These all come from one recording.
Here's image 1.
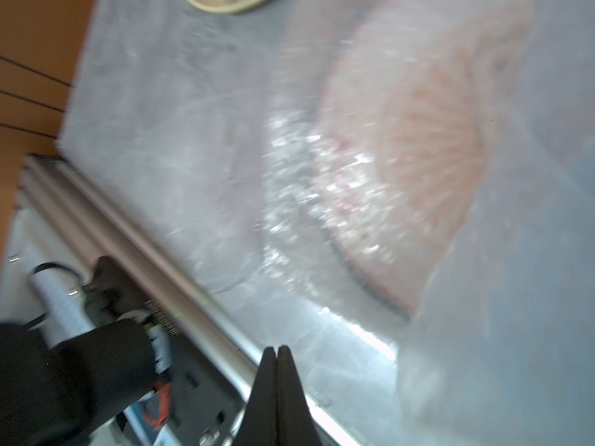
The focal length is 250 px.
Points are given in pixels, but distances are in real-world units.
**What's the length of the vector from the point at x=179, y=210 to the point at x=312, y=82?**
14.3 cm

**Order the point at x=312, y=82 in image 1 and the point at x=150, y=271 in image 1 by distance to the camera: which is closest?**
the point at x=312, y=82 in image 1

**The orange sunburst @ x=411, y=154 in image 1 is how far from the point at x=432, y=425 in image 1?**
14.0 cm

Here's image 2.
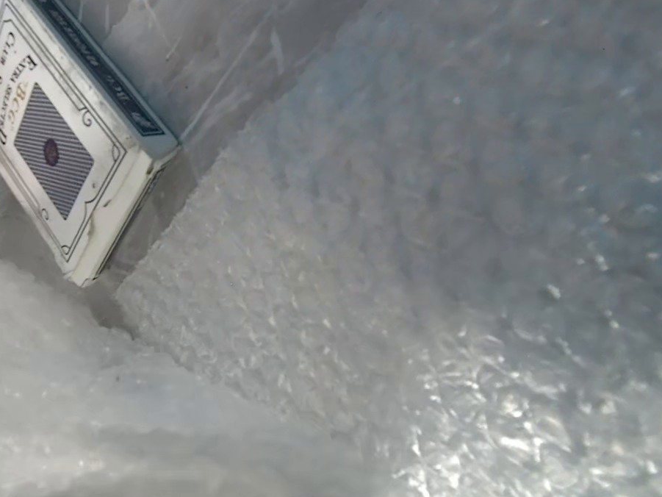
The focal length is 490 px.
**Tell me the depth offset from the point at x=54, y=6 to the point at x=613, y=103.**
-5.0 cm

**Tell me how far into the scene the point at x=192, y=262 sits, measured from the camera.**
16.9 cm

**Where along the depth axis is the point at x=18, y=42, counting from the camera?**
16.1 cm

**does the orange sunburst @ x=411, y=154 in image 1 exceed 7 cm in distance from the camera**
yes

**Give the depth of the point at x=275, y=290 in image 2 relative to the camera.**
15.7 cm

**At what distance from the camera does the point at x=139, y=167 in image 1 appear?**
22.8 cm

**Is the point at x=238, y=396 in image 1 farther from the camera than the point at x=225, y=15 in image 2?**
yes

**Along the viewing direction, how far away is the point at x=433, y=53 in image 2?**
12.7 cm

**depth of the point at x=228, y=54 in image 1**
19.1 cm

